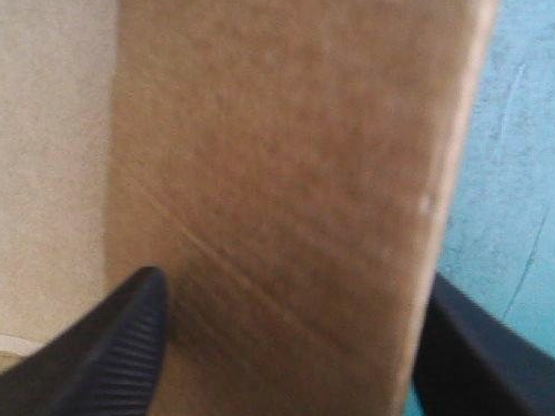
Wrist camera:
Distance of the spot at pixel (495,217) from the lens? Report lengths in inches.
7.5 inches
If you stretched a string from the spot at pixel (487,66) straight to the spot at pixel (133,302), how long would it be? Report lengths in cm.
14.0 centimetres
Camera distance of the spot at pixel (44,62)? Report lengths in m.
0.189 metres
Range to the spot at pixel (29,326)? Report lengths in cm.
21.0 centimetres
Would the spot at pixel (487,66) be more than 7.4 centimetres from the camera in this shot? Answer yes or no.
Yes
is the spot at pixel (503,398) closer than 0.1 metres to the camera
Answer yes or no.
Yes
